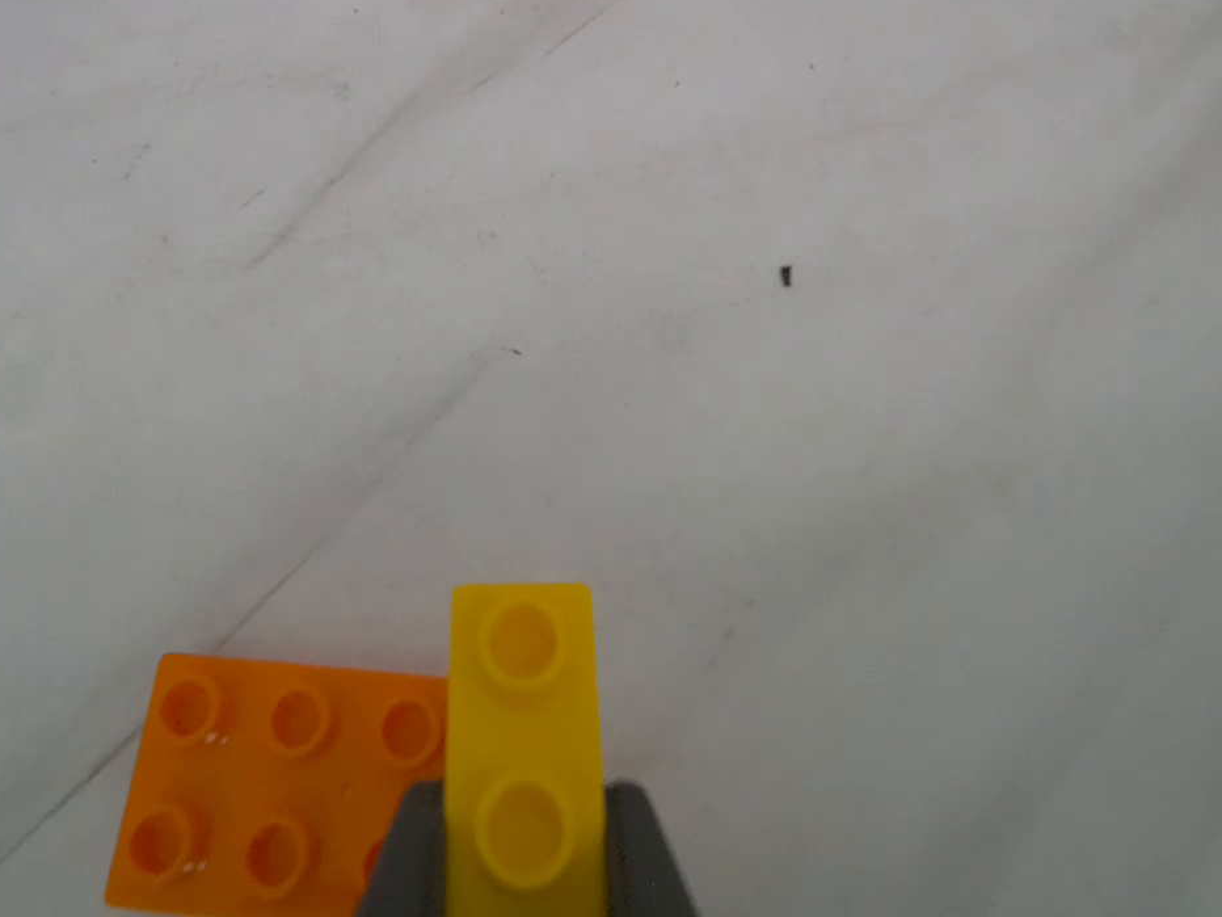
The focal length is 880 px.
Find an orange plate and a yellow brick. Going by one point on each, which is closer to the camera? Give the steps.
Orange plate: at (283, 756), depth ~ 12.0 cm
Yellow brick: at (519, 668), depth ~ 8.6 cm
Comparison: 8.6 < 12.0
Closer to the camera: yellow brick
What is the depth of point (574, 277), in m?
0.173
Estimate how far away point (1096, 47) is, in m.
0.196
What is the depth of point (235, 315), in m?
0.170
